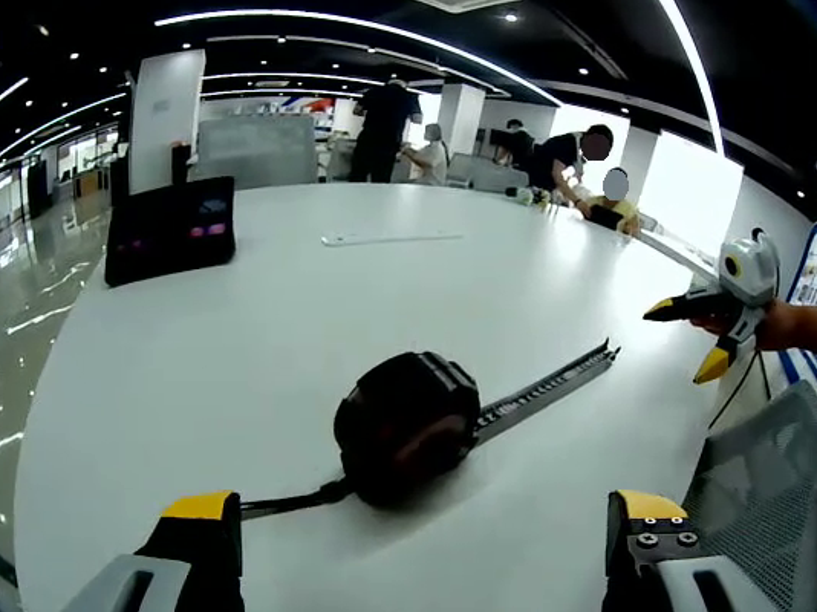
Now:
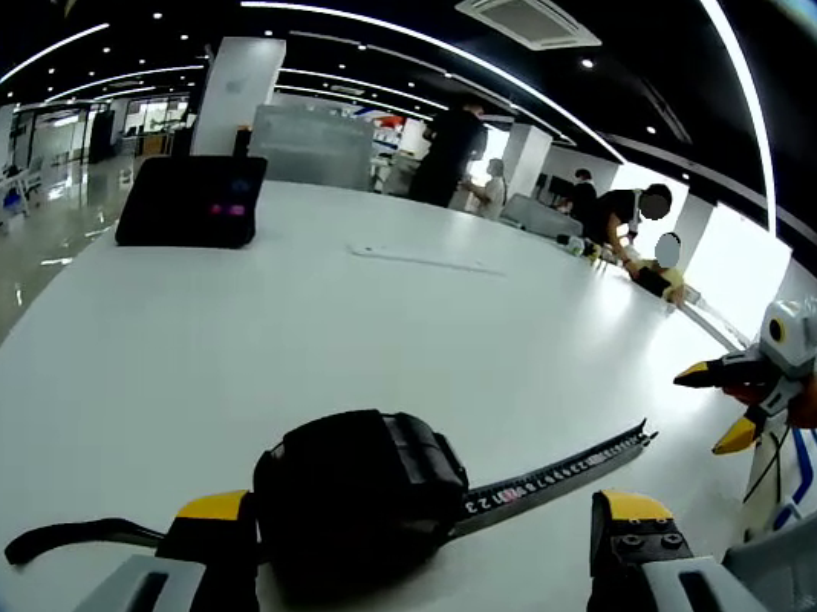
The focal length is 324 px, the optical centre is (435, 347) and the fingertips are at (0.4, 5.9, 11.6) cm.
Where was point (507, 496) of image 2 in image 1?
[506, 410]
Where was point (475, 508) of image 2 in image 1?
[484, 421]
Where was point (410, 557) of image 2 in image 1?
[447, 462]
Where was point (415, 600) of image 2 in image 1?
[449, 503]
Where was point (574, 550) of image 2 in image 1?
[566, 444]
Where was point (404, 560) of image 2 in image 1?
[443, 466]
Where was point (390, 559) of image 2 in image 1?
[435, 464]
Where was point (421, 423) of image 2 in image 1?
[439, 356]
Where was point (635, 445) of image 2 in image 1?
[603, 360]
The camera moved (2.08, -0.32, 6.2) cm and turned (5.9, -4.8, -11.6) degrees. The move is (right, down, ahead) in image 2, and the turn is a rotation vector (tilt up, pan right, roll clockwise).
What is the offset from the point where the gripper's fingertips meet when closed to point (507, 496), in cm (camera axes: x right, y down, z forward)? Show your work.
Match in image 1: (506, 410)
Lens distortion: too large to triangulate
Depth by eye ≈ 18.7 cm
Right of the camera ≈ 4.6 cm
Down from the camera ≈ 9.5 cm
Offset = (right, down, depth) - fingertips = (4.6, 9.5, 18.7) - (0.4, 5.9, 11.6) = (4.2, 3.6, 7.1) cm
Between the fingers? no
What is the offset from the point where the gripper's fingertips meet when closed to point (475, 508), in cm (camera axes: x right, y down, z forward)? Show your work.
Match in image 1: (484, 421)
Lens distortion: too large to triangulate
Depth by eye ≈ 17.3 cm
Right of the camera ≈ 2.3 cm
Down from the camera ≈ 9.5 cm
Offset = (right, down, depth) - fingertips = (2.3, 9.5, 17.3) - (0.4, 5.9, 11.6) = (1.9, 3.6, 5.7) cm
Between the fingers? no
